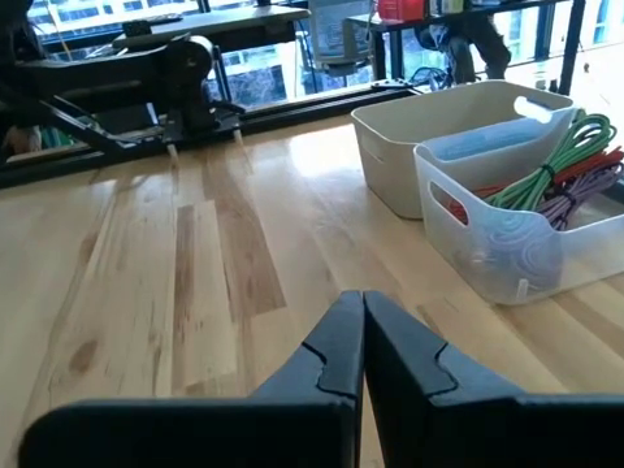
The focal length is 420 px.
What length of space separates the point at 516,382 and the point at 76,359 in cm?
30.5

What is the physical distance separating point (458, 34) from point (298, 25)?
7.701 feet

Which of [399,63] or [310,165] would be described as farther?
[399,63]

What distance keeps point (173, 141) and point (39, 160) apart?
0.756 ft

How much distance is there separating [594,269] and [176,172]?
20.70 inches

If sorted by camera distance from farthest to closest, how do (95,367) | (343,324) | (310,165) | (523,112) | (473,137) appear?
1. (310,165)
2. (523,112)
3. (473,137)
4. (95,367)
5. (343,324)

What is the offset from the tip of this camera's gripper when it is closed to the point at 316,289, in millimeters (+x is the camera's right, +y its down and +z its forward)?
(-10, 26, 234)

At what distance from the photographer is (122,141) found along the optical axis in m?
0.68

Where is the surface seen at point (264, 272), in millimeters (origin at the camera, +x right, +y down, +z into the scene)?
(-42, 34, 374)

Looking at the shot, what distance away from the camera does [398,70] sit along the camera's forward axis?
3085 mm

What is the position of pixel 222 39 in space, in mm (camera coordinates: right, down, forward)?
(-210, -459, 997)

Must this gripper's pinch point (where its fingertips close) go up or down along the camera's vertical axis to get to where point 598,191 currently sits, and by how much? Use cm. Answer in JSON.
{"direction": "up", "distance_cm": 5.5}

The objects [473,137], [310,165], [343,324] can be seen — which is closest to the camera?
[343,324]

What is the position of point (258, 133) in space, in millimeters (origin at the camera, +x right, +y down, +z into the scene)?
(-91, -171, 718)

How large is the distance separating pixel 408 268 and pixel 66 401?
26.5cm

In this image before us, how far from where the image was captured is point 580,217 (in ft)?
1.18

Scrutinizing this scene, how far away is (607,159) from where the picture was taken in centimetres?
35.1

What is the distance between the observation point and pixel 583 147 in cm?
35.2

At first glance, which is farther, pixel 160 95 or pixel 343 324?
pixel 160 95

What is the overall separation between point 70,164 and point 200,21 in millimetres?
565

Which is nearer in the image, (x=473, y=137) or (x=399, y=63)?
(x=473, y=137)

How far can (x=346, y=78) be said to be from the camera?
3.32 meters

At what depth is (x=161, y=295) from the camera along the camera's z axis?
14.44 inches

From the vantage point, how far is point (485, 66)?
10.197ft

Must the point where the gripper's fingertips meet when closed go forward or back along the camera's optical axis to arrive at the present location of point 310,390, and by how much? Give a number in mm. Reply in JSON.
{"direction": "back", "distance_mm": 50}

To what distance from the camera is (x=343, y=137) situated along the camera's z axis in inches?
25.22

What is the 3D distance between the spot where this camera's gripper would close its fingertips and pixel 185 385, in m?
0.21
